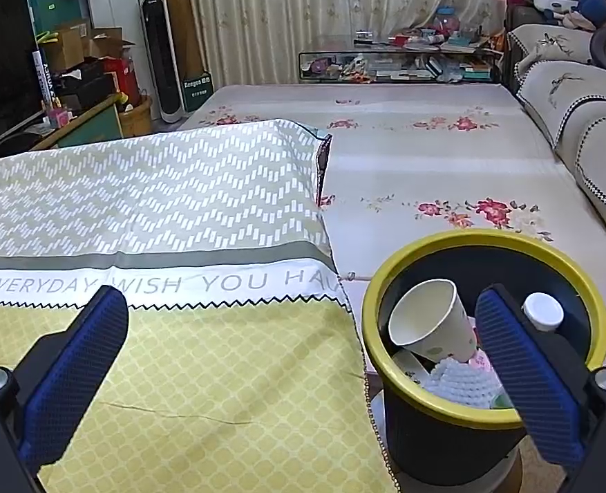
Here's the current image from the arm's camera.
**Question:** The white-capped bottle at (544, 312): more than 0.2 m from the lens or not?
A) No B) Yes
**Answer:** B

**Question:** How much is the distance from the paper cup at (433, 322) to the trash bin at (485, 263) in m? Round it.
**Answer:** 0.1 m

**Question:** hey which is further back, point (531, 162) or the paper cup at (433, 322)
A) the paper cup at (433, 322) B) point (531, 162)
**Answer:** B

**Question:** Which object lies further away from the lens, point (587, 5) or the trash bin at (485, 263)?
A) the trash bin at (485, 263) B) point (587, 5)
**Answer:** B

**Question:** Point (434, 21) is how far from the camera?
A) 0.3 m B) 1.1 m C) 2.4 m D) 0.5 m
**Answer:** C

**Question:** Point (490, 216) or point (457, 54): which one is farther away from the camera?
A) point (490, 216) B) point (457, 54)
**Answer:** B

**Question:** farther from camera: point (307, 388) or point (325, 81)?
A) point (307, 388) B) point (325, 81)
**Answer:** B

